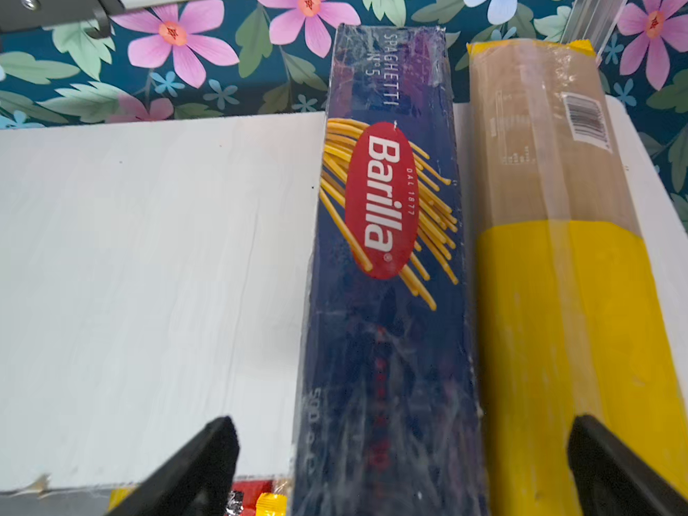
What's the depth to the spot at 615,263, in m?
0.134 m.

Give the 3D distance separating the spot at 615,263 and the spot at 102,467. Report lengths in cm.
23.1 cm.

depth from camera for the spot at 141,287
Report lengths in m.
0.202 m.

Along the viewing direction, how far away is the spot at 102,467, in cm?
16.9 cm.

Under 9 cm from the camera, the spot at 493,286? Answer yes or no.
No.

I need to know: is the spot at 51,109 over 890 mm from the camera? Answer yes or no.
No.

